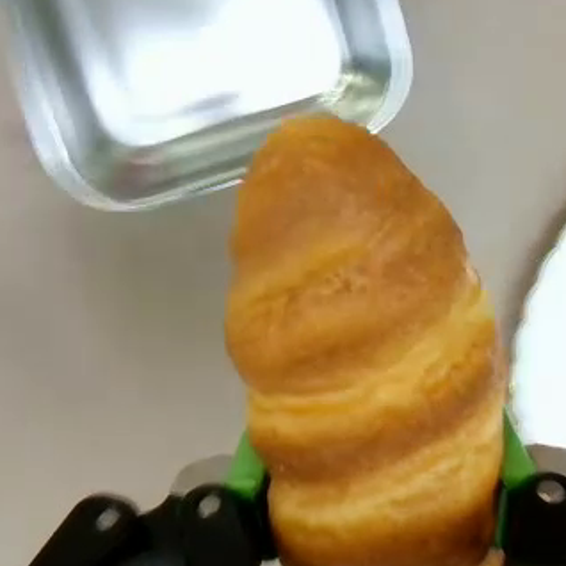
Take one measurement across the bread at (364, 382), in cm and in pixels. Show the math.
Real span ~ 4.6 cm
Endpoints: (247, 411), (499, 350)
Span in the image = sqrt((499 - 247)**2 + (411 - 350)**2) = 259 px
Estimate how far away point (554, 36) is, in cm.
27.9
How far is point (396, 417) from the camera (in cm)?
10.1
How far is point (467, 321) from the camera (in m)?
0.11
